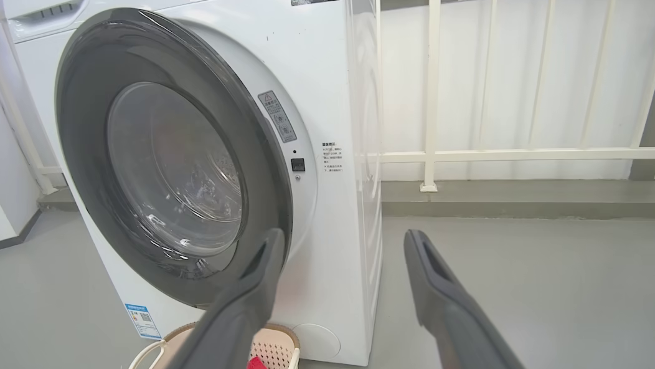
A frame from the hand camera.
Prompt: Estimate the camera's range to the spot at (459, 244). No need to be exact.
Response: 103 centimetres

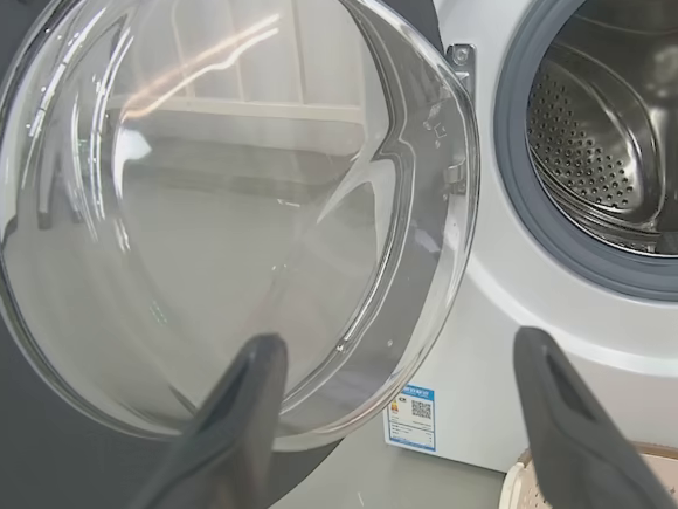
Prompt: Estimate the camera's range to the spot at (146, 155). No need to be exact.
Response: 27 centimetres

